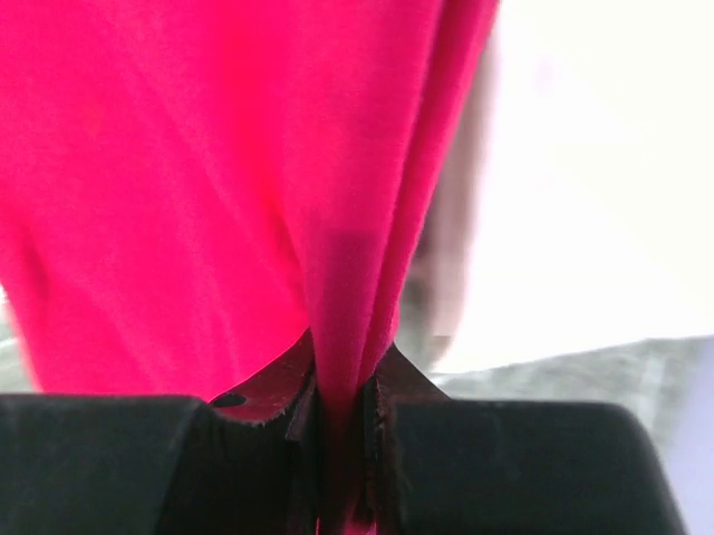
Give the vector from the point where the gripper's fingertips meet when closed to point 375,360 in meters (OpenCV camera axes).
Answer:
(0.007, 0.003, -0.053)

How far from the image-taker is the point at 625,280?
25.1 centimetres

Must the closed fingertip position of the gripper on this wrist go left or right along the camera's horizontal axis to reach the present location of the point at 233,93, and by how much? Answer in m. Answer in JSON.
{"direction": "left", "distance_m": 0.043}

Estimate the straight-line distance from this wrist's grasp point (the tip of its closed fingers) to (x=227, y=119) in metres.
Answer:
0.087

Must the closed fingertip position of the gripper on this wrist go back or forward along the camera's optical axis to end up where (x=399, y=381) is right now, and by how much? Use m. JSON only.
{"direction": "back", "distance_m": 0.065}

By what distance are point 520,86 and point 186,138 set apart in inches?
5.75

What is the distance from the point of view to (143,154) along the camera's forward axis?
17.3cm

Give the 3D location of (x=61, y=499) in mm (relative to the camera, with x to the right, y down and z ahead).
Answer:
(-20, 16, 29)

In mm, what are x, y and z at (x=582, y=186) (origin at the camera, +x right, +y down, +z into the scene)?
(111, -40, 222)

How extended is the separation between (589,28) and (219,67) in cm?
16.0

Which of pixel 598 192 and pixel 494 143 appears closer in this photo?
pixel 494 143

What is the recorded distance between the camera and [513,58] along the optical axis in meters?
0.193

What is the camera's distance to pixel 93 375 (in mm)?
200

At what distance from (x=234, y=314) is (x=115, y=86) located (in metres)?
0.101

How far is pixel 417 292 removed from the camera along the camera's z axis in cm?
24.3

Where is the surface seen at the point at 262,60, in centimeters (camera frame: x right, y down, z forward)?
(-3.6, -7.2, 15.3)

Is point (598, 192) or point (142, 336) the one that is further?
point (598, 192)

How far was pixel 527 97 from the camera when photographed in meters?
0.199

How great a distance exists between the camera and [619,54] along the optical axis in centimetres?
19.9

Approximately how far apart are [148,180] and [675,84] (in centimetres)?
24.8

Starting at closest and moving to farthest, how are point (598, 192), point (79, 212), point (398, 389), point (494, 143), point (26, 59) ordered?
1. point (398, 389)
2. point (26, 59)
3. point (79, 212)
4. point (494, 143)
5. point (598, 192)

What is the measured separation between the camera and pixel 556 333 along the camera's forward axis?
9.94 inches

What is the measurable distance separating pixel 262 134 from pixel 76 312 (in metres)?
0.116

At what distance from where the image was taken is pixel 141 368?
20.2cm

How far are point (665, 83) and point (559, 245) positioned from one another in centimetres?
9.1

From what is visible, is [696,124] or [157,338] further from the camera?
[696,124]

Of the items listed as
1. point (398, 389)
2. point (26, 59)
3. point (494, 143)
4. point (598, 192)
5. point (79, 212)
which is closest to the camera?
point (398, 389)
